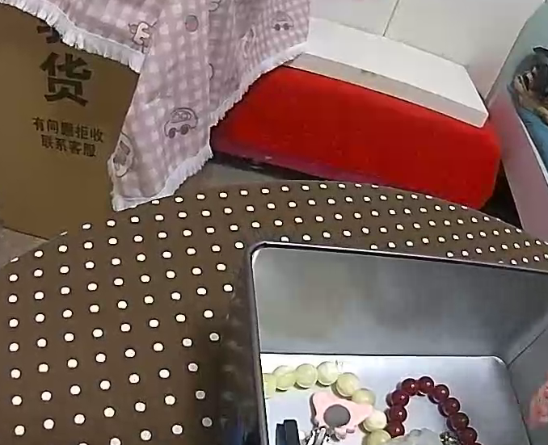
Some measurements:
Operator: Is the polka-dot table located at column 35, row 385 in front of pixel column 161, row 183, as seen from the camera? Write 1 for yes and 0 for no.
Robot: 1
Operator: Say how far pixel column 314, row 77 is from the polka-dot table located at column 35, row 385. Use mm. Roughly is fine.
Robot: 1120mm.
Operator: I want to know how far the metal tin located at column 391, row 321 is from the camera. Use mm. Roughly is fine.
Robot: 189mm.
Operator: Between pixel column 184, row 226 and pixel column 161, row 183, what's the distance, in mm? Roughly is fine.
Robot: 518mm.
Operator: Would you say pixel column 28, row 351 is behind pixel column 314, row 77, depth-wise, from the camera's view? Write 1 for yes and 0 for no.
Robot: 0
